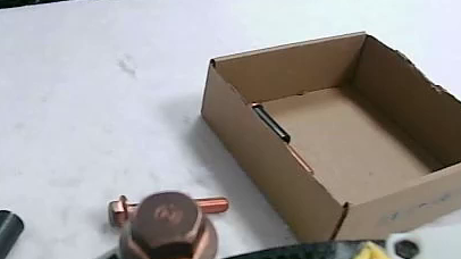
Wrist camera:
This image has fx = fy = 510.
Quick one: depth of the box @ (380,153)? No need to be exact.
Maybe 39 centimetres.

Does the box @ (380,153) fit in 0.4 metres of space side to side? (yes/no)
yes

